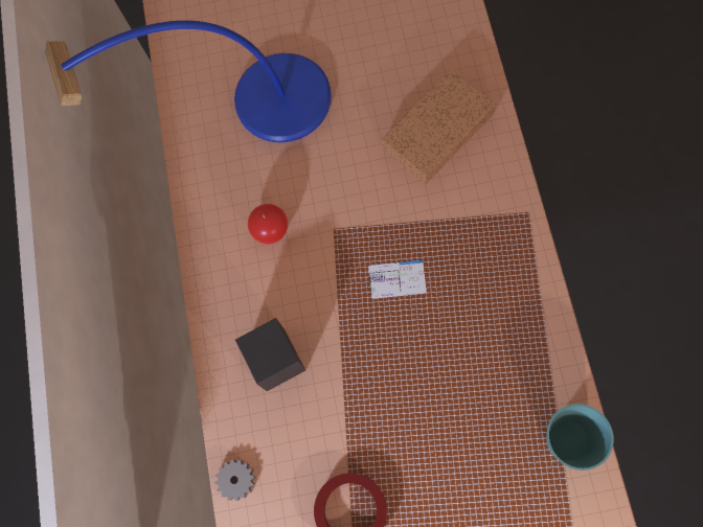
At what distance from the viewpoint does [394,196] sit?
1.265 metres

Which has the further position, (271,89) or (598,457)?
(271,89)

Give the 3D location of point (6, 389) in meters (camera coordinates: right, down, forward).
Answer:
(-0.924, 0.338, 2.085)

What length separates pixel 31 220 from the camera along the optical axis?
106.4 centimetres

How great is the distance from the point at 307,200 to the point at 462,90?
1.017ft

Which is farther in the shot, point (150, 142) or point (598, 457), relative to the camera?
point (150, 142)

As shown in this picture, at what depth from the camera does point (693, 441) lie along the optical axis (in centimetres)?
192.9

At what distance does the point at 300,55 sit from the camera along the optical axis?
133.2cm

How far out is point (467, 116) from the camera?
125.8cm

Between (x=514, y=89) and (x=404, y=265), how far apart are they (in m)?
1.180

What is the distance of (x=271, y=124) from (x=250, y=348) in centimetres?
39.3

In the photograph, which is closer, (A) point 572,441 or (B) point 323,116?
(A) point 572,441

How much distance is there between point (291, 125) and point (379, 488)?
1.949 ft

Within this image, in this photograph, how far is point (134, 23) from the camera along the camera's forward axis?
2.380 metres

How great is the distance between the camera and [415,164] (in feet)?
4.071

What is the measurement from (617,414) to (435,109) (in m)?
1.075

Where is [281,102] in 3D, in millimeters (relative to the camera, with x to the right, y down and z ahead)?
(-116, -269, 1306)

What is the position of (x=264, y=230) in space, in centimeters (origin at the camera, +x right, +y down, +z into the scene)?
(-13.5, -5.1, 120.6)

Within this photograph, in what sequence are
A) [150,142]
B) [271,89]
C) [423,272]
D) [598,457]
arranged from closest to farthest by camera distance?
[598,457] → [423,272] → [271,89] → [150,142]

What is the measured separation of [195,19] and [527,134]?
43.91 inches

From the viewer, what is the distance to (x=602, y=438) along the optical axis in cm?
108.7

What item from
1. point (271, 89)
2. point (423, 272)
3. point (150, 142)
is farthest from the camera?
point (150, 142)

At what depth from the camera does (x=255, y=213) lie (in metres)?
1.214
